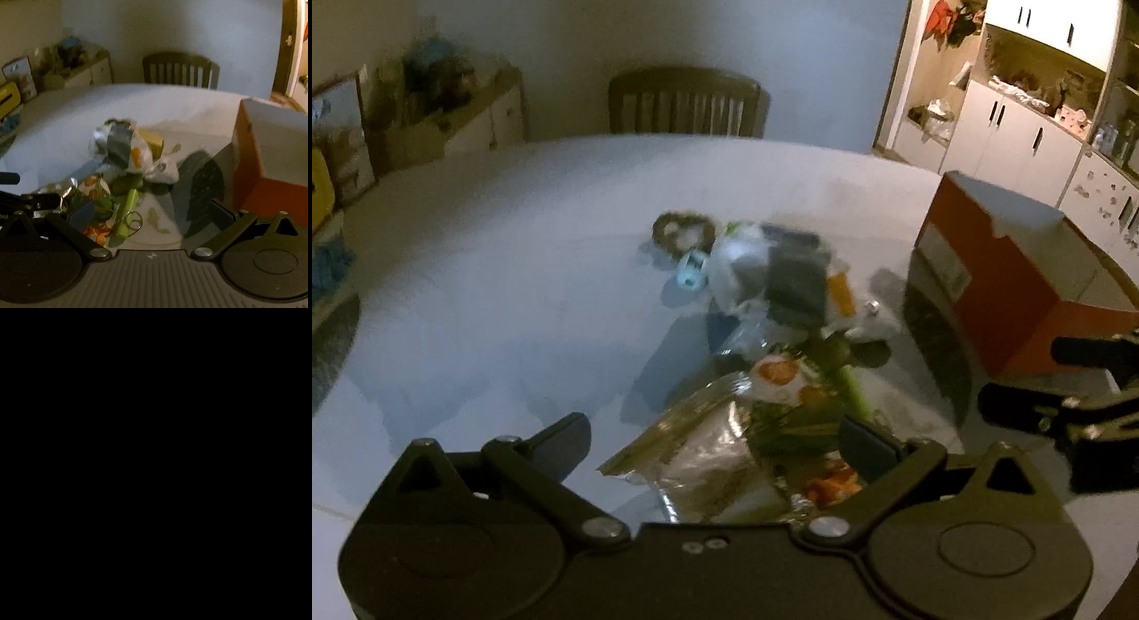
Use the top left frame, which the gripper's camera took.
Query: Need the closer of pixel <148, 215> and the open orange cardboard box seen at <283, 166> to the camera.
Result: pixel <148, 215>
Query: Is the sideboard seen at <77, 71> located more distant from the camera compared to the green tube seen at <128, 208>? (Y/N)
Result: Y
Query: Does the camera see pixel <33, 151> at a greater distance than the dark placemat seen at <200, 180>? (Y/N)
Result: Y
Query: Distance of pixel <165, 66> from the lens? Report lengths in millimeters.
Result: 1098 millimeters
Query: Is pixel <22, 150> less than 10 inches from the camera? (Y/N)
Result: N
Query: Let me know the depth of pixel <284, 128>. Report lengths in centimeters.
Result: 31.1 centimeters
